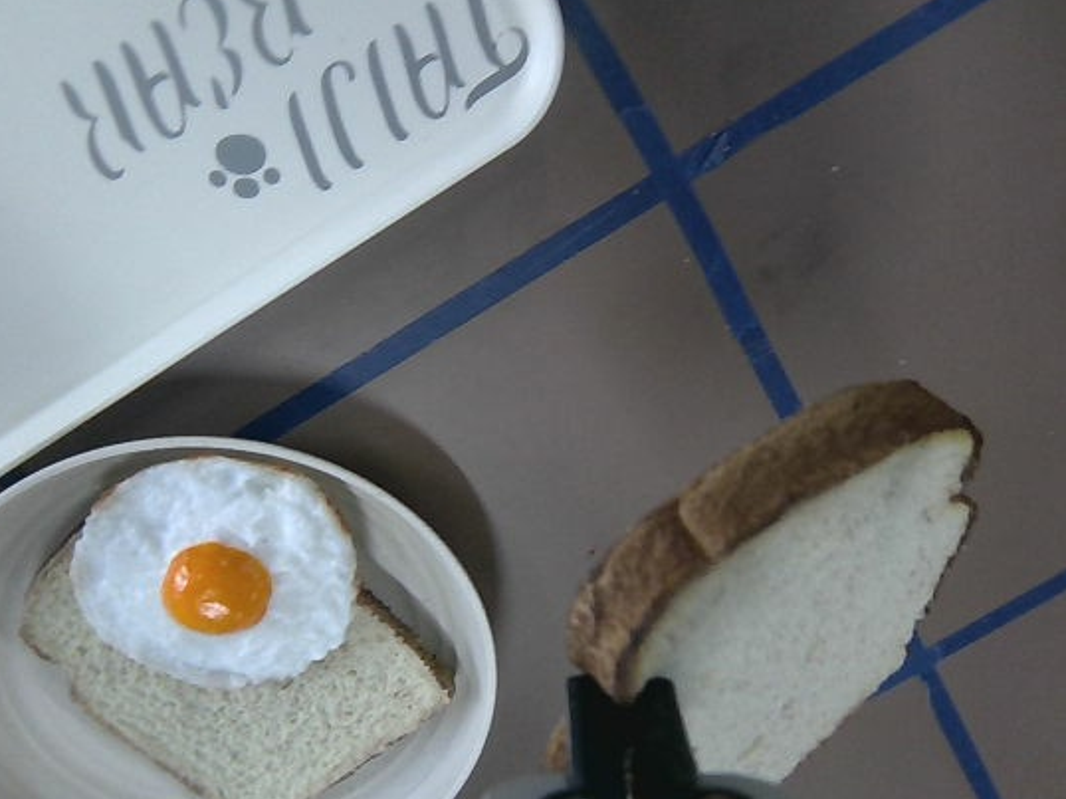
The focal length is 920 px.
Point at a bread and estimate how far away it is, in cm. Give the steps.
Pixel: (773, 589)
Endpoints: (676, 685), (952, 409)
Apparent size = √((952 − 676)² + (685 − 409)²) = 390 px
True size ≈ 6.8 cm
Depth = focal length × true size ÷ apparent size = 920 × 6.8 ÷ 390 = 16.0 cm
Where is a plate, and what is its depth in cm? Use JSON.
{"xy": [46, 778], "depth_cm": 34.4}
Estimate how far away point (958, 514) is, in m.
0.177
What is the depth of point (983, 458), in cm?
36.4
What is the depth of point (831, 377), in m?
0.341
